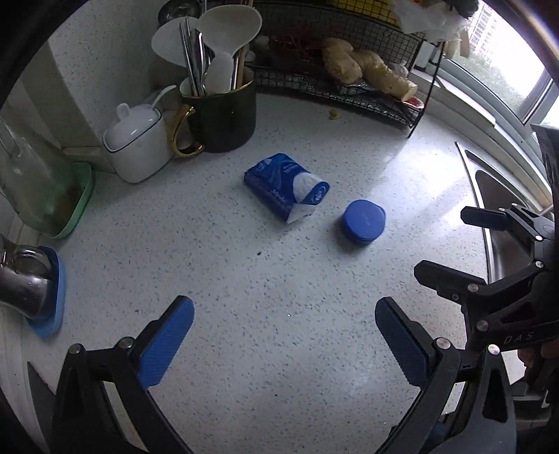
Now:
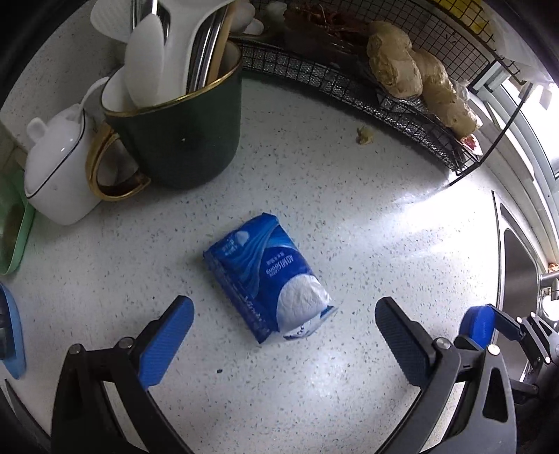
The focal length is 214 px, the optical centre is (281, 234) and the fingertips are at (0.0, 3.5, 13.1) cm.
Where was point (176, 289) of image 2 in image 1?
[225, 203]
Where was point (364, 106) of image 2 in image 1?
[330, 95]
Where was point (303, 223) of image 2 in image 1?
[302, 161]
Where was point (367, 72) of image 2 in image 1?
[326, 73]
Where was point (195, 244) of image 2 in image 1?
[237, 178]
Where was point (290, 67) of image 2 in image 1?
[278, 79]
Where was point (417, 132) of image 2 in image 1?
[369, 104]
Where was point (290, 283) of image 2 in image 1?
[298, 176]
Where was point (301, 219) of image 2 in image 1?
[300, 159]
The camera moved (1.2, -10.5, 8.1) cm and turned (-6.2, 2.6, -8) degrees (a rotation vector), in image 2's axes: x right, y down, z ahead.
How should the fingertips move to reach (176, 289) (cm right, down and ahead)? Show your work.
In image 1: (225, 203)
Lens distortion: large, but it mostly cancels out here
Without the rotation = (225, 203) rotated by (6.2, -2.6, 8) degrees = (220, 170)
Shift in y = 170 − 289 = -119 px
Pixels from centre = 170 − 234 = -64 px
Depth = (focal length × move down − pixels from centre × move ahead) ÷ shift = (214 × (-10.5) − (-64) × 8.1) ÷ (-119) = (-2247 − (-518.4)) ÷ (-119) = -1728.6 ÷ (-119) = 14.5 cm
Right of the camera ≈ -8.0 cm
Down from the camera ≈ 4.2 cm
Offset = (right, down, depth) − fingertips = (-8.0, 4.2, 14.5) − (0.0, 3.5, 13.1) = (-8.0, 0.7, 1.4) cm
Between the fingers? no
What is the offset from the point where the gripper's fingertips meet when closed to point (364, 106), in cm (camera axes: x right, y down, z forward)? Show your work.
In image 1: (330, 95)
Lens distortion: too large to triangulate
Depth ≈ 17.9 cm
Right of the camera ≈ 8.5 cm
Down from the camera ≈ -13.1 cm
Offset = (right, down, depth) − fingertips = (8.5, -13.1, 17.9) − (0.0, 3.5, 13.1) = (8.5, -16.6, 4.8) cm
Between the fingers? no
